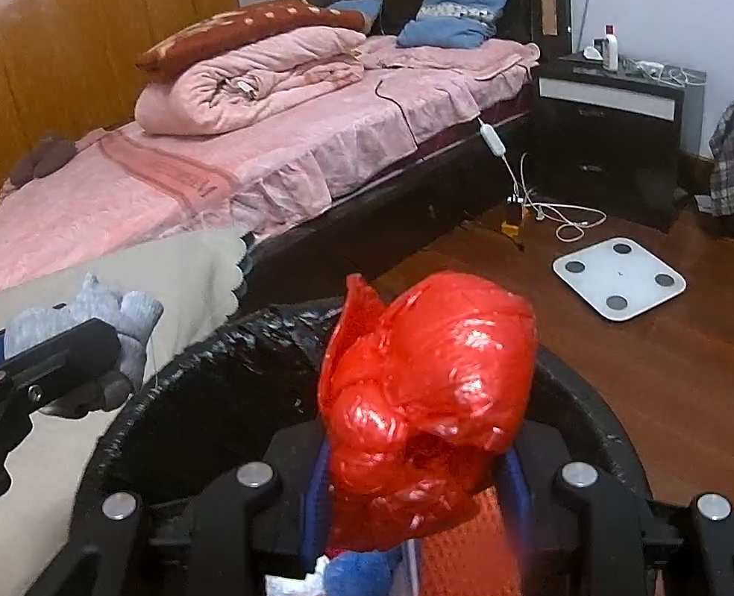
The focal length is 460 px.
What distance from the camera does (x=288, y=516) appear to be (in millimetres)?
73

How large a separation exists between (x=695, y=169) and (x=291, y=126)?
4.459 ft

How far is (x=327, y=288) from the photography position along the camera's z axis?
119.5 cm

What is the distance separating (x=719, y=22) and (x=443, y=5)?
1.050m

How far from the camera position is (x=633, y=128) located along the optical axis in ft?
3.583

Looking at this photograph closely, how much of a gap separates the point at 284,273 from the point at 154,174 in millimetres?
446

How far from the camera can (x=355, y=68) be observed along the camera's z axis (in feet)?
4.674

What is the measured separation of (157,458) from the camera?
286 mm

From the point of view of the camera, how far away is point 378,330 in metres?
0.103

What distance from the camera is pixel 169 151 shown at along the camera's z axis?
1.226 metres

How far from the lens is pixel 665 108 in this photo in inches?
38.66

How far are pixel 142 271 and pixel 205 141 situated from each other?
81.1 centimetres

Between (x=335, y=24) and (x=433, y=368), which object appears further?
(x=335, y=24)

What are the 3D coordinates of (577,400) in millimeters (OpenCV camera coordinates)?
(124, 63, 247)

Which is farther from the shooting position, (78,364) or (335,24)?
(335,24)

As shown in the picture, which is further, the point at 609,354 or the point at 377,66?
the point at 377,66

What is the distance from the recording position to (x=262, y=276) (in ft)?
3.414

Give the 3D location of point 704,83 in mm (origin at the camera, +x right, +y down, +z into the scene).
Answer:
(1051, -680, 1034)

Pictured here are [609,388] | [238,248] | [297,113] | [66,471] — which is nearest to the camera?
[66,471]

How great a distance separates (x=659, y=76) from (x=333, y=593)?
1.406 metres

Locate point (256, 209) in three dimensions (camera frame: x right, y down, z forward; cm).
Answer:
(-25.4, -19.8, 100.6)

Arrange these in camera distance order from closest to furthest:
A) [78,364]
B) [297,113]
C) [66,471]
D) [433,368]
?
[433,368] → [78,364] → [66,471] → [297,113]

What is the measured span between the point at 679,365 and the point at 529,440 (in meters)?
0.971
